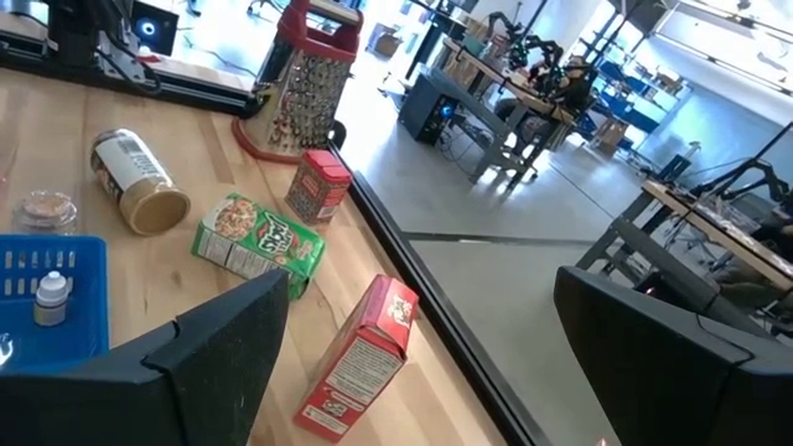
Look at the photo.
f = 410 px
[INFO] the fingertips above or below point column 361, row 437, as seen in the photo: above
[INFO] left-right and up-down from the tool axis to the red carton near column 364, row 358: left: 1.3 inches, down: 5.4 inches
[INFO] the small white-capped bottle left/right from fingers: left: 10.0 inches
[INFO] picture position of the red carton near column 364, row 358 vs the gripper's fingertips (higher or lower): lower
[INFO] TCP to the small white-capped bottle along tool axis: 6.1 inches
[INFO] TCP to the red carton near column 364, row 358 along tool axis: 5.4 inches
